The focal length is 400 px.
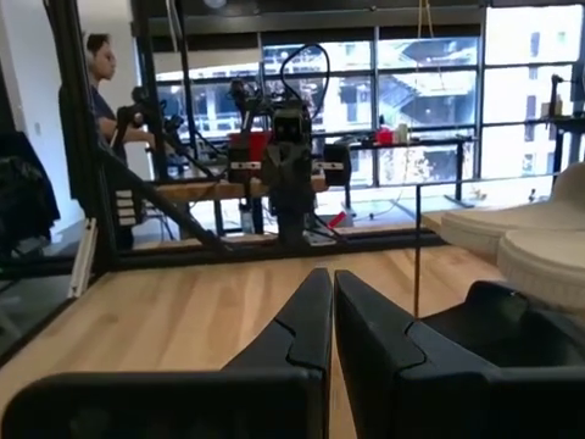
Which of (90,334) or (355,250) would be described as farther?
(355,250)

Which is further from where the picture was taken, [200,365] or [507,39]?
[507,39]

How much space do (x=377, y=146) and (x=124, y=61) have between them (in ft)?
7.486

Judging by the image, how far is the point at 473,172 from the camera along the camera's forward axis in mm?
3876

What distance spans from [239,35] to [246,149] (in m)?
3.212

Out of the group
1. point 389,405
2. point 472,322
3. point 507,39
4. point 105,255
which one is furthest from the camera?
point 507,39

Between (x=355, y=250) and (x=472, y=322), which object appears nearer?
(x=472, y=322)

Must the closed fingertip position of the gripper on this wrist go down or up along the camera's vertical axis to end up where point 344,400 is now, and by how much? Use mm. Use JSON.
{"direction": "down", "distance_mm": 149}

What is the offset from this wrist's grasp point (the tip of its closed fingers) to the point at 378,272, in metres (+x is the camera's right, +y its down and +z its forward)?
(0.132, 0.071, 0.559)

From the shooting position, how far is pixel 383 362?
6.3 centimetres

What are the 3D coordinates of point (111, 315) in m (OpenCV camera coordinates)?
(-0.257, 0.137, 0.571)

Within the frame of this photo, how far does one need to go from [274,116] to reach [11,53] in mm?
2868

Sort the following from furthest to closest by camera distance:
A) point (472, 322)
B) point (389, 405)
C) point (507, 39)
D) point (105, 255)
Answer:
1. point (507, 39)
2. point (105, 255)
3. point (472, 322)
4. point (389, 405)

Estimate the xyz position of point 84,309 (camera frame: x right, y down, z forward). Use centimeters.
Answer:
(-30.8, 13.3, 59.4)

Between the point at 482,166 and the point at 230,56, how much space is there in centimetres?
260.3

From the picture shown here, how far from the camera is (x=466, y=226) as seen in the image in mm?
307

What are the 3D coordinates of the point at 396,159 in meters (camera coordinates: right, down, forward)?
(1.021, -0.588, 3.855)

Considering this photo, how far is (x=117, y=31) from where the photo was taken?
304.0 cm

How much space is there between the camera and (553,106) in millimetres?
3438

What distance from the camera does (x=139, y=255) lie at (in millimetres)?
762

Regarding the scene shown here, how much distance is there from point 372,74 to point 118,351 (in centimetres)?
370.5

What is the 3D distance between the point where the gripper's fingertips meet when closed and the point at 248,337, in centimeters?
40.2

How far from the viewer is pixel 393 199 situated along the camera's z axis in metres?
3.931

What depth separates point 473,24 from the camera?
11.939 feet

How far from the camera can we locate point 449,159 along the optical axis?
3.862 metres

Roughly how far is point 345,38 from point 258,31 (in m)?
0.793

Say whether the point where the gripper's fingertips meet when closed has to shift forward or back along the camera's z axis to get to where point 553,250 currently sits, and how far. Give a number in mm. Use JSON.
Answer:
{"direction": "forward", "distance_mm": 129}
